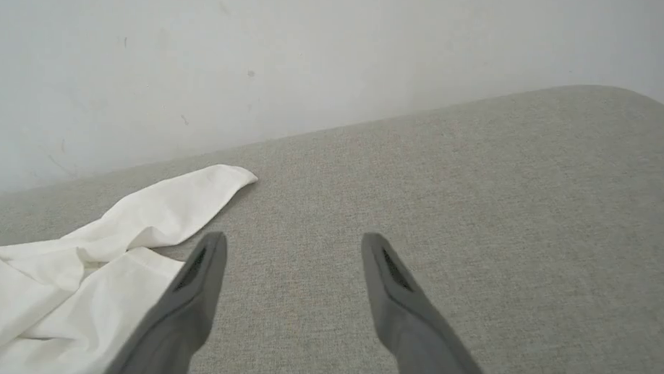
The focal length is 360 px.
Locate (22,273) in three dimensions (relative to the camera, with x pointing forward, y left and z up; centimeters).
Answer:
(24.0, 23.3, -6.6)

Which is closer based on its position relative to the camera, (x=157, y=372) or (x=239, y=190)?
(x=157, y=372)

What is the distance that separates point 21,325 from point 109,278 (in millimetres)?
60

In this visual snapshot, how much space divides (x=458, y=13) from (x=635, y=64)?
0.277m

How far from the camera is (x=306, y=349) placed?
210 millimetres

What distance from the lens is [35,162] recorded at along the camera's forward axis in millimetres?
565

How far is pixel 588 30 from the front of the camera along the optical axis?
0.497m

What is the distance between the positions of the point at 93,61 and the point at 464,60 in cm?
51.7

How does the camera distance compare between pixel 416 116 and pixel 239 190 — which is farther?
pixel 416 116

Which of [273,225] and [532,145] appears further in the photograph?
[532,145]

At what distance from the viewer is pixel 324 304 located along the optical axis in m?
0.230

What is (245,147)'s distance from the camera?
425 millimetres

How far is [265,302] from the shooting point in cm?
23.7

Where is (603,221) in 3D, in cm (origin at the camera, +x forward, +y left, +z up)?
(26.0, -18.7, -2.4)

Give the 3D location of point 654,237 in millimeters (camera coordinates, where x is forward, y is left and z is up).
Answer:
(245, -210, -33)

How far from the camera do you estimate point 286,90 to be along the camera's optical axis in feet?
1.703

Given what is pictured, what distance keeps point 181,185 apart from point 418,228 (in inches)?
8.35

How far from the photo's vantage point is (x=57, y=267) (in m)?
0.249

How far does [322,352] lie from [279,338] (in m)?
0.029

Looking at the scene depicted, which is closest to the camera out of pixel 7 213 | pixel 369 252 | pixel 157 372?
pixel 157 372

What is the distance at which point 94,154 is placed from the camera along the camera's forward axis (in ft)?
1.850

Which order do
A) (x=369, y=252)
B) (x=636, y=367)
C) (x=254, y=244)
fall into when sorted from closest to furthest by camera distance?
(x=369, y=252) → (x=636, y=367) → (x=254, y=244)

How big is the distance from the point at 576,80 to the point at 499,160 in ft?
1.066
